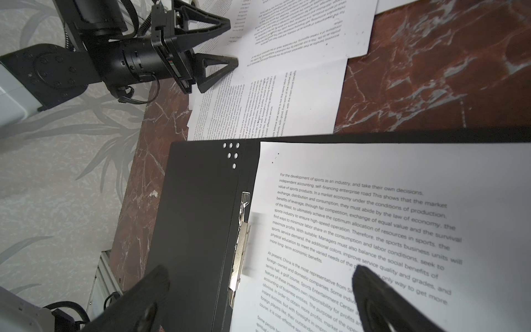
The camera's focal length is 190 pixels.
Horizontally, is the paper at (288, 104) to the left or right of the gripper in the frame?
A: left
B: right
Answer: B
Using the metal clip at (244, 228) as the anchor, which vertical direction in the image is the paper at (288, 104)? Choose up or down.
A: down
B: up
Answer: B
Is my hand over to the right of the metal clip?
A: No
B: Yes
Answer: B
